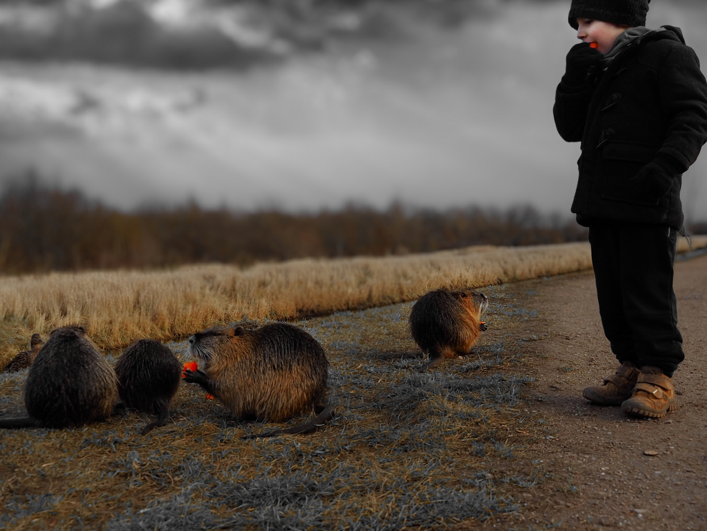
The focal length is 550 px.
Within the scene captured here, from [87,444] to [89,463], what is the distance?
0.31 metres

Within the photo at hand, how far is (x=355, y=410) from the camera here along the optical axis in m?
4.48

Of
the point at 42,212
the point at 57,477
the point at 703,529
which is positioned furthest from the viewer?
the point at 42,212

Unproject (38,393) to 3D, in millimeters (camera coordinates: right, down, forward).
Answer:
(-2326, 949, 4226)

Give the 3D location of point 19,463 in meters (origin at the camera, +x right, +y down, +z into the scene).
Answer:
(-2.12, 1.26, 3.64)

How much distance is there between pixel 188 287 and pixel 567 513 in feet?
21.3

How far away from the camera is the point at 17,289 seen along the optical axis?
6.95 m

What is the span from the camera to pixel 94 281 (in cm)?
768

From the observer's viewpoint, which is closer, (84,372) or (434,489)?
(434,489)

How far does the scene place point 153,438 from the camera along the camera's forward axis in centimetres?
407

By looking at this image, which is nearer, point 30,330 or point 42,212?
point 30,330

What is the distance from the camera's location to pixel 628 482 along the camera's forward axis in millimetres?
3116

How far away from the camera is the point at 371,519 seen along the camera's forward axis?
2.82 meters

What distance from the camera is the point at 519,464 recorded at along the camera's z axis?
3.40 metres

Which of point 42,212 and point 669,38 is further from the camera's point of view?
point 42,212

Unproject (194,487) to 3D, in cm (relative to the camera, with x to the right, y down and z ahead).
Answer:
(-93, 130, 329)

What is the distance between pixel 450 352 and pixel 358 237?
41875 mm

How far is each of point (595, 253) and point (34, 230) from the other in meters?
35.6

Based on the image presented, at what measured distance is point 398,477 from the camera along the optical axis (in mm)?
3243

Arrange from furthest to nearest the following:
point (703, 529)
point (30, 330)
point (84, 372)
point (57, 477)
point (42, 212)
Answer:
point (42, 212), point (30, 330), point (84, 372), point (57, 477), point (703, 529)

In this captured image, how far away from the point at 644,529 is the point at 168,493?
2578mm

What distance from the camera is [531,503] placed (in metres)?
2.93

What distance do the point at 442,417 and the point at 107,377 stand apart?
8.57 feet
